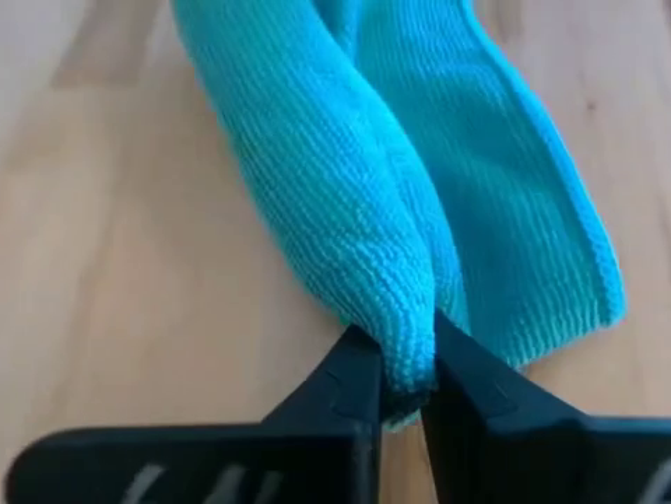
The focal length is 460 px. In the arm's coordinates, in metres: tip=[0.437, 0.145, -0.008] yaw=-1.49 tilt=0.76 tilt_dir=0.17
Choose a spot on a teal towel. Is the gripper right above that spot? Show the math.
Teal towel: at (411, 174)
Where the gripper would land: (397, 332)
Error right in the image ≈ 0.005 m
Error up in the image ≈ 0.041 m
Image right, in the arm's axes = (cos(yaw), sin(yaw)) = (cos(-1.49), sin(-1.49)) = (0.081, -0.997)
Image up, in the arm's axes = (-sin(yaw), cos(yaw)) = (0.997, 0.081)
Move = error right × image right + error up × image up = 0.005 × (0.081, -0.997) + 0.041 × (0.997, 0.081) = (0.041, -0.002) m
New position = tip + move = (0.437, 0.145) + (0.041, -0.002) = (0.478, 0.143) m
Distance to move = √(0.041² + (-0.002)²) = 0.041 m
Lined up (within 0.02 m)? 0.041 ≥ 0.02, so no
